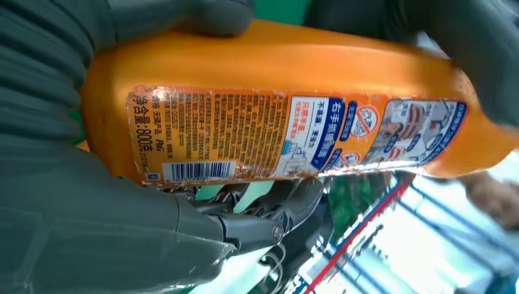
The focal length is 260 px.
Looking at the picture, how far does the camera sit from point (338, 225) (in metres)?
2.732

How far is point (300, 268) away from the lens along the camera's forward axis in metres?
0.870
